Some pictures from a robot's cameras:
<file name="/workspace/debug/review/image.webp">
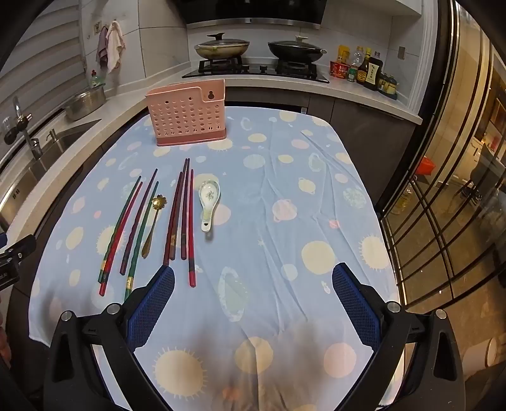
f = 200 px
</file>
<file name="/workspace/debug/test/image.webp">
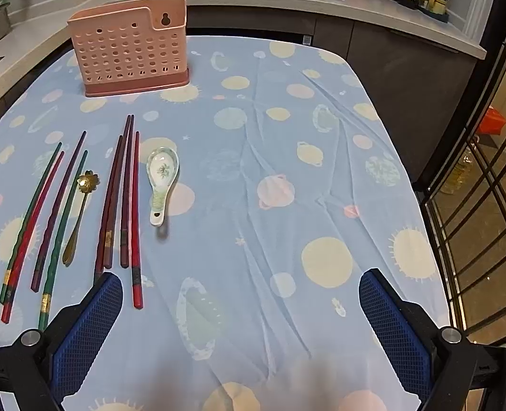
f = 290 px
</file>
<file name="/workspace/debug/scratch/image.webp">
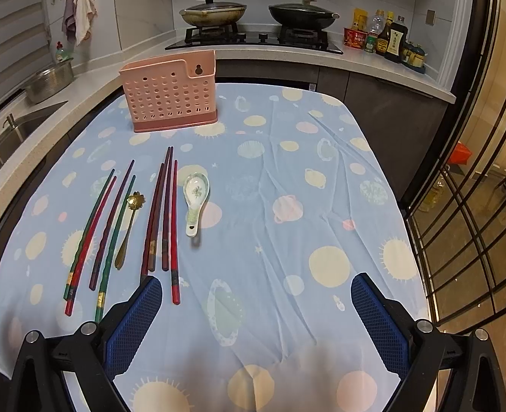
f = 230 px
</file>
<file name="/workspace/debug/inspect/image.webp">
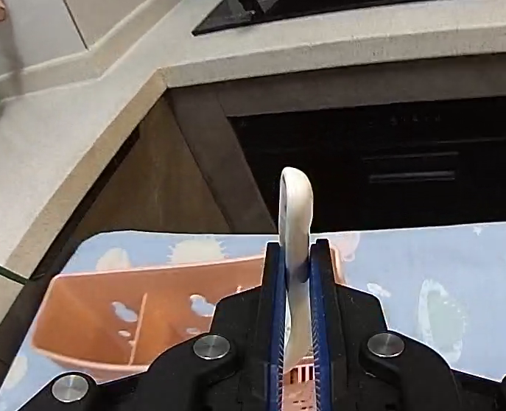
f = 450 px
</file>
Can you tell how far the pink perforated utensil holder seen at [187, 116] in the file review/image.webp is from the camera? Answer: approx. 0.394 m
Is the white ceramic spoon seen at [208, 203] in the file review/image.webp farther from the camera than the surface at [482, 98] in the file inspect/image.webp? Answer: no
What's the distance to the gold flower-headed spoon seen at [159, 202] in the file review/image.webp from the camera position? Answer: approx. 0.313 m
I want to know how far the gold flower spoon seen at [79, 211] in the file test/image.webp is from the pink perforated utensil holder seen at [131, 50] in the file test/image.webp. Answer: approx. 0.258 m
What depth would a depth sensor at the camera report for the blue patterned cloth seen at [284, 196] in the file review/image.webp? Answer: approx. 0.339 m
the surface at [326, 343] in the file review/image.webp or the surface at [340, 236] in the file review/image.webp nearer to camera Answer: the surface at [326, 343] in the file review/image.webp
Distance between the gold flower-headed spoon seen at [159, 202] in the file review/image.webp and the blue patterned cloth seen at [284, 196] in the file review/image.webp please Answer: approx. 0.221 m
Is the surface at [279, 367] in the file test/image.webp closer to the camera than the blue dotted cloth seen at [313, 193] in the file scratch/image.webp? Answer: yes
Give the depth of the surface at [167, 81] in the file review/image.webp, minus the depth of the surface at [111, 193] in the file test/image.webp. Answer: 0.485 m
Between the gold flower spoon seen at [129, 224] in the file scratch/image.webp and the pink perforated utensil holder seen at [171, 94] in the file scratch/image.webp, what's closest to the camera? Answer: the gold flower spoon
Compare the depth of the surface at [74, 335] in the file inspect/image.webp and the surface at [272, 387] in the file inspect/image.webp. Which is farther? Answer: the surface at [74, 335] in the file inspect/image.webp
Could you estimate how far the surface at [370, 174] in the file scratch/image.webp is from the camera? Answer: approx. 0.367 m
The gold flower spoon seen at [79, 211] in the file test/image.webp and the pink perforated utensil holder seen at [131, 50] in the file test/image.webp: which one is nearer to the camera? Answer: the gold flower spoon
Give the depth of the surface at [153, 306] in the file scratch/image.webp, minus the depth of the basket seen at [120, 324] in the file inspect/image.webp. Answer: -0.205 m
